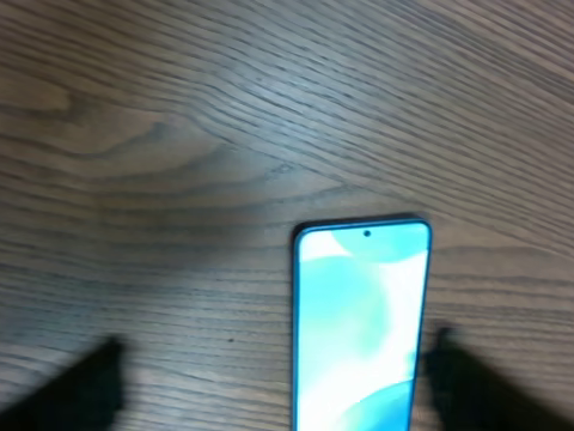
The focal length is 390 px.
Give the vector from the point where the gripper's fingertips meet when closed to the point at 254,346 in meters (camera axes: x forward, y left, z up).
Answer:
(0.116, 0.012, -0.037)

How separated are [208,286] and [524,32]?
8.06 inches

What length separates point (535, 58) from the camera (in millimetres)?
207

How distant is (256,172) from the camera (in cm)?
18.5

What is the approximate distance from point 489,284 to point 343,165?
124 millimetres

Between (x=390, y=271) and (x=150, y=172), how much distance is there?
13.1 centimetres

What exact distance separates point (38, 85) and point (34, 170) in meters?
0.04

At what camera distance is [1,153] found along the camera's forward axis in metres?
0.15

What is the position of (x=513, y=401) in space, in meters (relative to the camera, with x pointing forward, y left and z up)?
(0.073, -0.042, -0.034)

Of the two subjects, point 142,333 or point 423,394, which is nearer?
point 142,333

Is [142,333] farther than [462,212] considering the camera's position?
No

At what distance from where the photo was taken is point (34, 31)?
14.6 centimetres

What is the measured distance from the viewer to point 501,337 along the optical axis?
0.26 metres

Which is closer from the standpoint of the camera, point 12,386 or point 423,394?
point 12,386

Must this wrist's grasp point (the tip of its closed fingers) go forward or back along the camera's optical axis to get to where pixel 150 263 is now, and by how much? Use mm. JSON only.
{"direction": "forward", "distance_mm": 88}

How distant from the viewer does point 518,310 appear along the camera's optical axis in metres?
0.25

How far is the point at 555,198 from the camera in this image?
0.775ft

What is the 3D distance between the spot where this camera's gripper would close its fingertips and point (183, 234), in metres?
0.10

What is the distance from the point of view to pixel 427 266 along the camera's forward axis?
0.22 meters

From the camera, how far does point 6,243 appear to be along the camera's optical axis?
6.47 inches

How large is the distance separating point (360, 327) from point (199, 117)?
0.454 ft

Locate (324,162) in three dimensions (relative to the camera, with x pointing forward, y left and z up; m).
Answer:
(0.192, -0.018, 0.026)

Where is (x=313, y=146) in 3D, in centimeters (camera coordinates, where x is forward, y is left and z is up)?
(18.9, -1.3, 3.3)

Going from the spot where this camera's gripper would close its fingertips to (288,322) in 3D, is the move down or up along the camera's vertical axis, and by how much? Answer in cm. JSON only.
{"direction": "down", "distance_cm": 2.4}

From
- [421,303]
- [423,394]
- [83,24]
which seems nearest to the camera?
[83,24]

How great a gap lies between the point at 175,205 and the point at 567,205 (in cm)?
22.8

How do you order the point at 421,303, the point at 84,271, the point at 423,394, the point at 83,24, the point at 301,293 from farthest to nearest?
the point at 423,394
the point at 421,303
the point at 301,293
the point at 84,271
the point at 83,24
